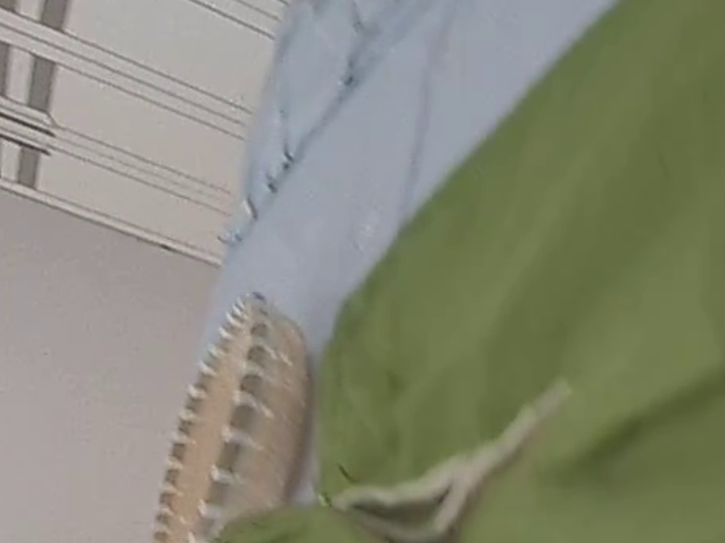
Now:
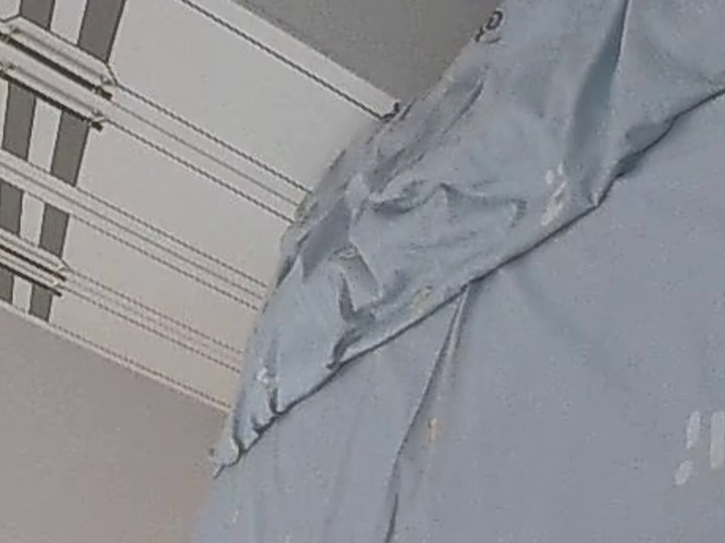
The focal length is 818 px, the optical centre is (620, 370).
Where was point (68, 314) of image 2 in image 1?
[56, 176]
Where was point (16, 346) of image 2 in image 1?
[5, 218]
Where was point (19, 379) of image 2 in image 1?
[10, 250]
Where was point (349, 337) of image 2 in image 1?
[360, 49]
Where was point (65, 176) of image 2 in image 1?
[54, 22]
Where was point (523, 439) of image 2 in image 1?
out of view
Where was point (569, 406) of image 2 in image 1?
out of view
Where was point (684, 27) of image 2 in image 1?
out of view
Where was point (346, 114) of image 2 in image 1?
out of view
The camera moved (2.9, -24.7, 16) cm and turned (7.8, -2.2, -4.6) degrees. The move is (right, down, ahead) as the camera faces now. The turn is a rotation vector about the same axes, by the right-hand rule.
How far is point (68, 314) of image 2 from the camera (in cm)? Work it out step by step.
Match in image 1: (56, 176)
Lens distortion: too large to triangulate
Depth ~ 203.8 cm
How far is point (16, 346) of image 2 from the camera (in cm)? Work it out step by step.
Match in image 1: (5, 218)
Lens distortion: too large to triangulate
Depth ~ 220.0 cm
